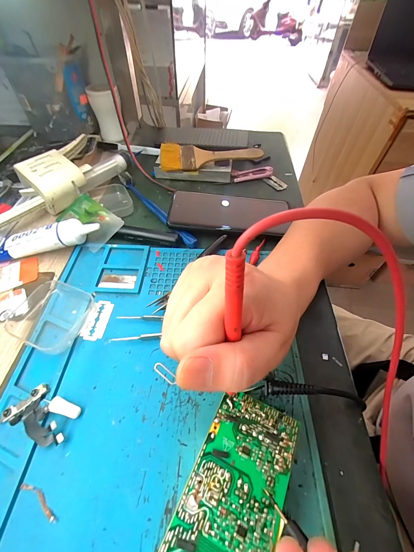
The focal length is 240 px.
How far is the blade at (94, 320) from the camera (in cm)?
24.1
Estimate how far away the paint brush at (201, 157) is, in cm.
38.6
